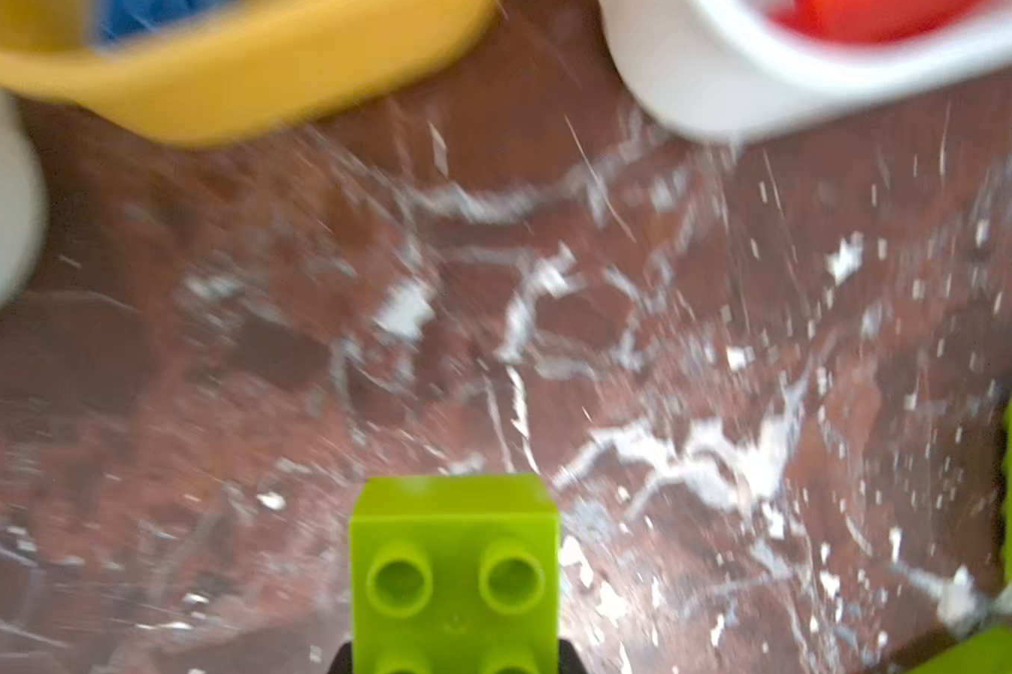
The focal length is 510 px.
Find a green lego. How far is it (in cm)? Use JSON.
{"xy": [454, 542], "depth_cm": 7.6}
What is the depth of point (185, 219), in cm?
17.1
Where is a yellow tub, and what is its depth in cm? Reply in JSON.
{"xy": [328, 38], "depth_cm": 11.8}
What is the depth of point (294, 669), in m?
0.18
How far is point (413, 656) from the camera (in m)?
0.08
